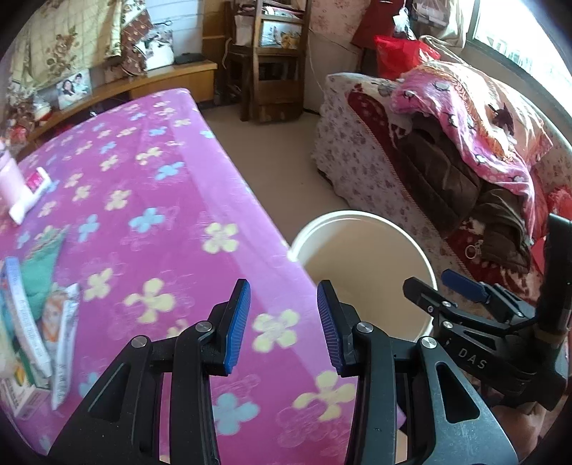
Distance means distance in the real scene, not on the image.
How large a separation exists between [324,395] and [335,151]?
33.44 inches

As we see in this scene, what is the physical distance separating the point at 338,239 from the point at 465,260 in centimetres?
35.8

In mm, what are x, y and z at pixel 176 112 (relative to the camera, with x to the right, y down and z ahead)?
(-244, -278, 405)

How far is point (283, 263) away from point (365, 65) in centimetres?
156.7

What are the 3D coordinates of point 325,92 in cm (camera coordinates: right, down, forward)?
(16.8, -55.5, 72.9)

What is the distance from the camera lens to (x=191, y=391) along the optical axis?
0.154 feet

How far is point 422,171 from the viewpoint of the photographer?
45.7cm

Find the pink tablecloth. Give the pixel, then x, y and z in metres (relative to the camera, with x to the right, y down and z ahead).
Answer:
(149, 200), at (-0.167, -0.042, 0.238)

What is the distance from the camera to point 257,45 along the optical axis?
0.907 m

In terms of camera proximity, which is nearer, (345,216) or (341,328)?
(341,328)

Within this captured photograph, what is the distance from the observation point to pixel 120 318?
5.92 inches

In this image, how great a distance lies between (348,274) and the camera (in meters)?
0.494

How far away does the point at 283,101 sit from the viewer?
121.7cm

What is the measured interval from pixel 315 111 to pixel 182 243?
155.2 centimetres

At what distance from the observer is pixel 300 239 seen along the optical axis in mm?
331

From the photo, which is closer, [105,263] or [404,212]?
[105,263]

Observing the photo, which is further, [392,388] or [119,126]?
[119,126]

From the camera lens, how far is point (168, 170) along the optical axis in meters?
0.276
